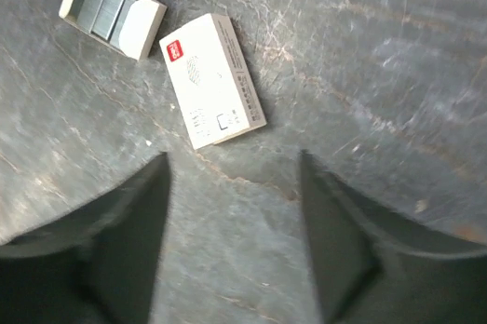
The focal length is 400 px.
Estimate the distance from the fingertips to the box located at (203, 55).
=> Looks like 5.4 centimeters.
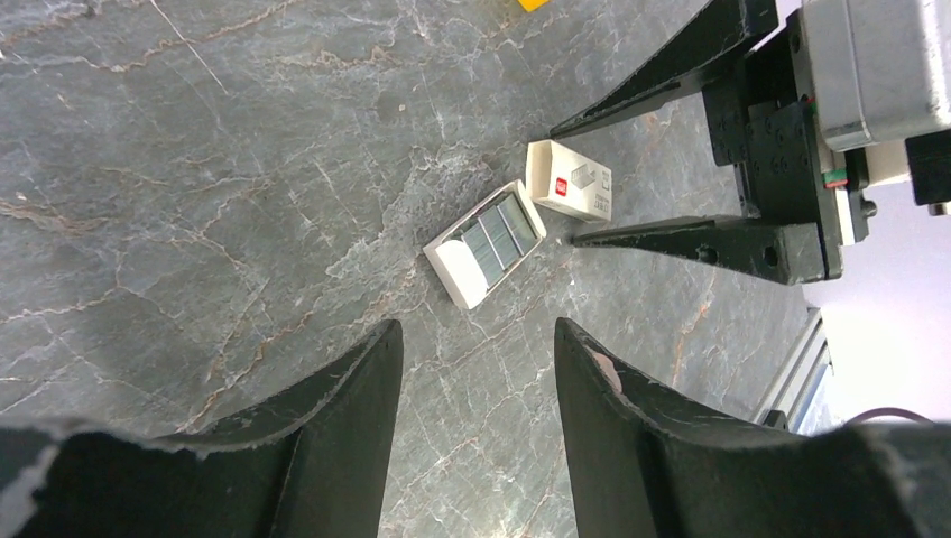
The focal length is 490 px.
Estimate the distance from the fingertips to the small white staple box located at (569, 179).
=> Looks like 12.3 centimeters.
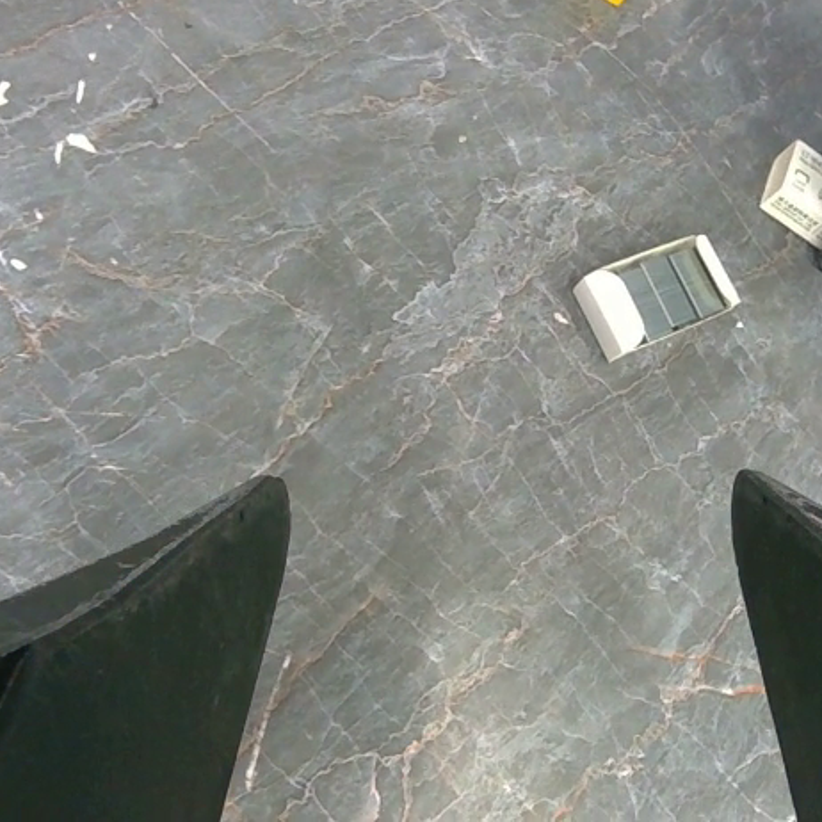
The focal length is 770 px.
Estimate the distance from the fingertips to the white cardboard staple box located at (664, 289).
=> Looks like 15.0 centimeters.
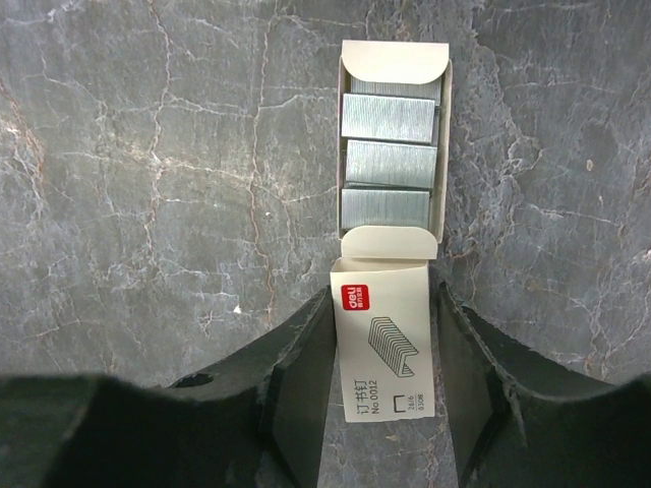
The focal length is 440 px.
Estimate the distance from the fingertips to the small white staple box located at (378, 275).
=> Looks like 1.9 centimeters.
